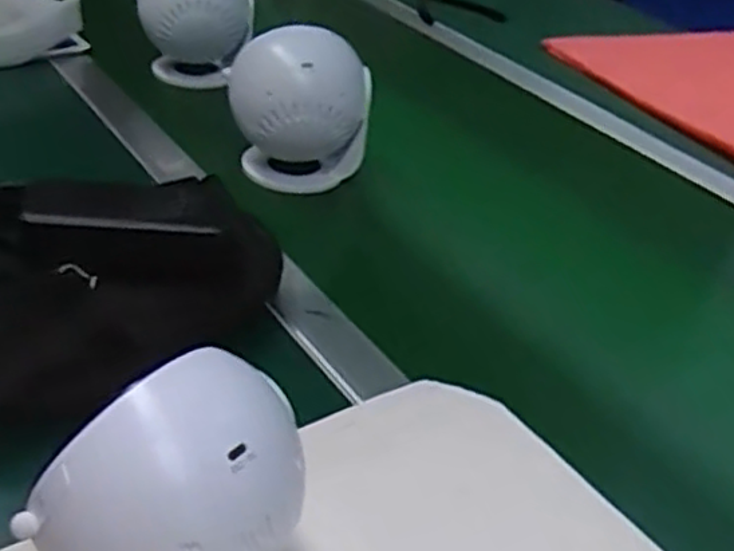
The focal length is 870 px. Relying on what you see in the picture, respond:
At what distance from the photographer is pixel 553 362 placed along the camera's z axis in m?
1.07

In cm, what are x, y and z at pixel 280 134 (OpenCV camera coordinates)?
(-6.9, -11.2, 68.9)

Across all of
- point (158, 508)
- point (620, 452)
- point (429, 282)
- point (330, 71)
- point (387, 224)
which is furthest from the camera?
point (620, 452)

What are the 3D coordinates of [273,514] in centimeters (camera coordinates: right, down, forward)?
(-3.5, 8.8, 32.3)

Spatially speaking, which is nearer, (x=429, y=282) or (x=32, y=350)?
(x=32, y=350)

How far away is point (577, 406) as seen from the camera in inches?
44.01

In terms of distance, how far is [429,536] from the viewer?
42.6cm

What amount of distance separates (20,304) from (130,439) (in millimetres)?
236

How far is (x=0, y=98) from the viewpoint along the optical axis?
83.8 cm

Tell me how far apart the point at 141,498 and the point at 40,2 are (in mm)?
726

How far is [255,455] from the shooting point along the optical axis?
0.32 metres

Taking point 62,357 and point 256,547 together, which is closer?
point 256,547

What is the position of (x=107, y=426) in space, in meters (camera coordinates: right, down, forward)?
(-0.092, 0.054, 0.307)

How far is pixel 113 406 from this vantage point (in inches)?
12.22

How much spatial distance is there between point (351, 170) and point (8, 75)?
370 mm

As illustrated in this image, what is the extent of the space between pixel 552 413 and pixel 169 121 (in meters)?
0.57

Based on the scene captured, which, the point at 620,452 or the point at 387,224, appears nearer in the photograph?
the point at 387,224

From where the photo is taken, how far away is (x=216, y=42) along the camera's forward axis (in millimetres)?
844

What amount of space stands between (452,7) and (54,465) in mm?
1002

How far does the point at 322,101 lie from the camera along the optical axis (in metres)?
0.66

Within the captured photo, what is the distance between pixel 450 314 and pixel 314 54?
1.144ft

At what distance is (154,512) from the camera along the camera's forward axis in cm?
30.1

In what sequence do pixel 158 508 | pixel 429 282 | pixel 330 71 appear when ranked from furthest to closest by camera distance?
pixel 429 282 > pixel 330 71 > pixel 158 508
